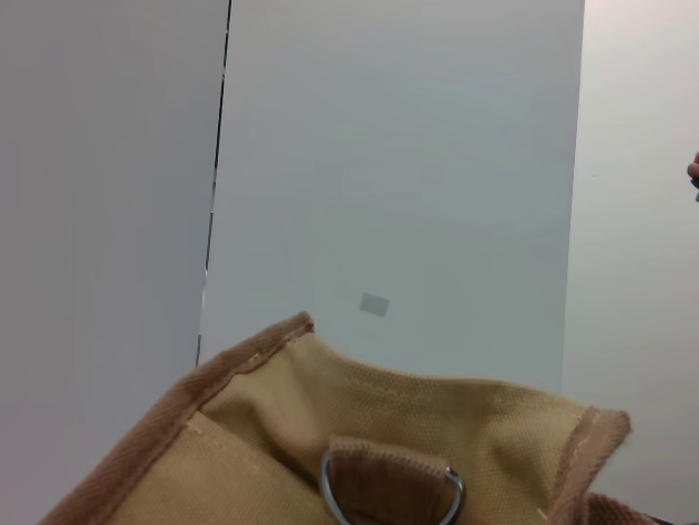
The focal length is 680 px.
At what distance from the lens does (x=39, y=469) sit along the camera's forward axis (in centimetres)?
58.1

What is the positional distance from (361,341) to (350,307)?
4.1 cm

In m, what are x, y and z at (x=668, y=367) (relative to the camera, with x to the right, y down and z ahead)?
(0.587, 0.194, 1.274)

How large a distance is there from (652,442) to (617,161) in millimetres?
527

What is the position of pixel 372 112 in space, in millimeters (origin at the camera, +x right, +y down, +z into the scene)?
(27, -174, 791)

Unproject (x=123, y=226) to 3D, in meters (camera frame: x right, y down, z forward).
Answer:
(-0.219, -0.035, 0.662)

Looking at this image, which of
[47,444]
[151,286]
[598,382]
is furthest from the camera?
[598,382]

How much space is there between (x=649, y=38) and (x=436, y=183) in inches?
31.15

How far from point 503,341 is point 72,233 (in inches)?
17.46

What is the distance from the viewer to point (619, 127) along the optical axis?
1.307m

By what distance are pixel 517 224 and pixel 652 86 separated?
74.5cm

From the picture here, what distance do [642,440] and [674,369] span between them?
0.144m

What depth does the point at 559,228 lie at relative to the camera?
2.401 ft

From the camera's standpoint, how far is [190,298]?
2.620 ft

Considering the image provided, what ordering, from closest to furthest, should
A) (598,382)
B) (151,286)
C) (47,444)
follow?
(47,444) < (151,286) < (598,382)

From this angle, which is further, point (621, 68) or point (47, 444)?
point (621, 68)

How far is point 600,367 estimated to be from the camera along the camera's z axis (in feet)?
4.281

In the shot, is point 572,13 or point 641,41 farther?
point 641,41

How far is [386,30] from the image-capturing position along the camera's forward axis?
0.796 metres

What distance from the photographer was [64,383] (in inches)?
23.63

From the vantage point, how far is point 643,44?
4.291ft

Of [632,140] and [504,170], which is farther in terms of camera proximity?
[632,140]

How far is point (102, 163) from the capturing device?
62.4 centimetres
